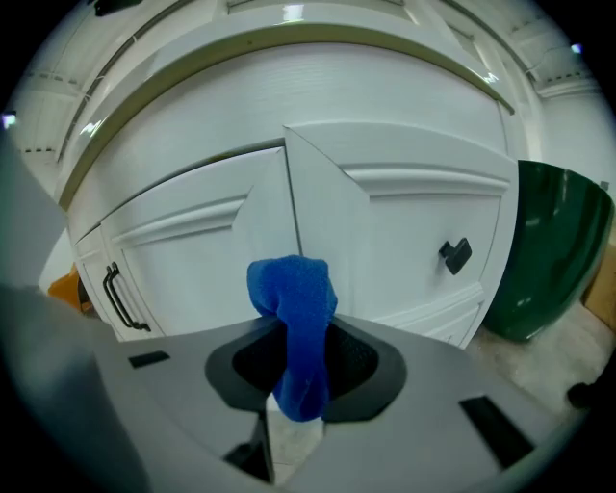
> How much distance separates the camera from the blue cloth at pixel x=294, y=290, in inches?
Somewhere near 3.4 in.
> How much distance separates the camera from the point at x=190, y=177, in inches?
Somewhere near 3.6 in.
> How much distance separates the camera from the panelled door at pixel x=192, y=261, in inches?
Somewhere near 4.6 in.
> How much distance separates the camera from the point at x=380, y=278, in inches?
Somewhere near 4.8 in.
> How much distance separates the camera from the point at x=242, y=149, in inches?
Somewhere near 3.4 in.
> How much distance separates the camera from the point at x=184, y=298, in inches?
Somewhere near 5.2 in.
